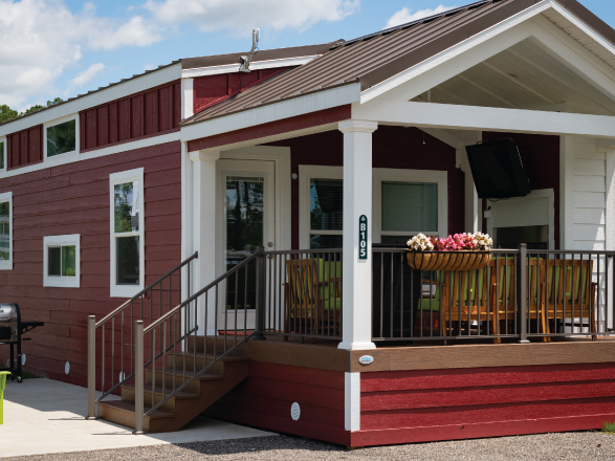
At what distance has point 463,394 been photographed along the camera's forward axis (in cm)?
784

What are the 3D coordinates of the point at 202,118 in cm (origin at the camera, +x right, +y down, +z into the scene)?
(-108, -115, 911)

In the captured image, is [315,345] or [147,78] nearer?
[315,345]

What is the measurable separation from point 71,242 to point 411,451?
21.3ft

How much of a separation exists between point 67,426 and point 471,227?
5.50m

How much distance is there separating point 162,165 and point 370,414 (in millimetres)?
4068

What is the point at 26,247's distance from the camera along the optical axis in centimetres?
1354

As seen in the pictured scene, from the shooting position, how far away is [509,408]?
8070 millimetres

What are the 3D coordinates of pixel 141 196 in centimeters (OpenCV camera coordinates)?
(-196, -40, 1038)

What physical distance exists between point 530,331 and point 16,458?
4.97m

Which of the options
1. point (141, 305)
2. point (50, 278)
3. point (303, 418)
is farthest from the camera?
point (50, 278)

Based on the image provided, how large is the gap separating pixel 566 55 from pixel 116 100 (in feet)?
18.2

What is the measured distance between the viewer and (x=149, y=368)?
9567 mm

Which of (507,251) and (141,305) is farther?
(141,305)

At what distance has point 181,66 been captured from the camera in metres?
9.67

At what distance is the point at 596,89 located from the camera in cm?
877

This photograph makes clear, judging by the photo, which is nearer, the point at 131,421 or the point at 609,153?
the point at 131,421

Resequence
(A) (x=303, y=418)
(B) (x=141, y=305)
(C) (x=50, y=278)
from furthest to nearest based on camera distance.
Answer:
(C) (x=50, y=278) → (B) (x=141, y=305) → (A) (x=303, y=418)

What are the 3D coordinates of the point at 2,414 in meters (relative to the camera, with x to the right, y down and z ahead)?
(-3.04, 1.84, 8.71)

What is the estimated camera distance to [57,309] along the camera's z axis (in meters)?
12.6

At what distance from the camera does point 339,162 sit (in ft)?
35.0

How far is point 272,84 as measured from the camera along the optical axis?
31.5ft

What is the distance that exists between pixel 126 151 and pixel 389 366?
496 cm
